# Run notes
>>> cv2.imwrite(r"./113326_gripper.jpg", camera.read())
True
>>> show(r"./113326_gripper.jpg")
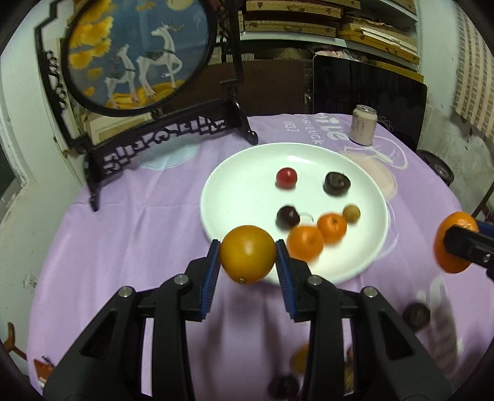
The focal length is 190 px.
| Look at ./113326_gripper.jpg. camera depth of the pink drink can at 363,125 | 36.0 cm |
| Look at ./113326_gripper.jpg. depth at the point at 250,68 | 86.3 cm |
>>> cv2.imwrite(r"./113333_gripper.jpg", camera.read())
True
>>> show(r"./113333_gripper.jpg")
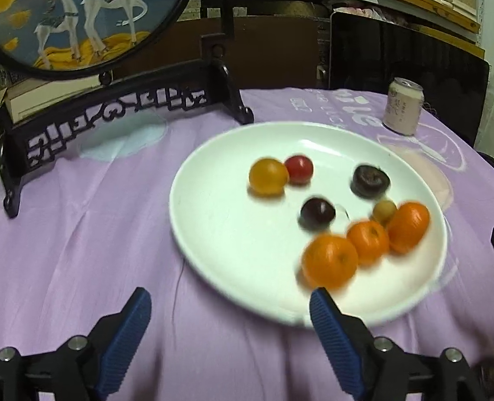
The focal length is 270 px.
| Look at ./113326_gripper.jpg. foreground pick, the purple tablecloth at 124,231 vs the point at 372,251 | the point at 372,251 |
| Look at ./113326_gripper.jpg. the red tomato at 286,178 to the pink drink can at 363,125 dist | 26.8 cm |
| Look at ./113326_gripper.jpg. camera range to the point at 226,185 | 28.0 cm |
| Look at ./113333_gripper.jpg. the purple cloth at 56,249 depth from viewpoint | 21.3 cm |
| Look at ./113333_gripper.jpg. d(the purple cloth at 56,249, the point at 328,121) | 42.1 cm |
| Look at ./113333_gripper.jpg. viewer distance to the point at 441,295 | 17.6 cm |
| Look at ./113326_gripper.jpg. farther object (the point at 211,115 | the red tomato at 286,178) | the point at 211,115 |
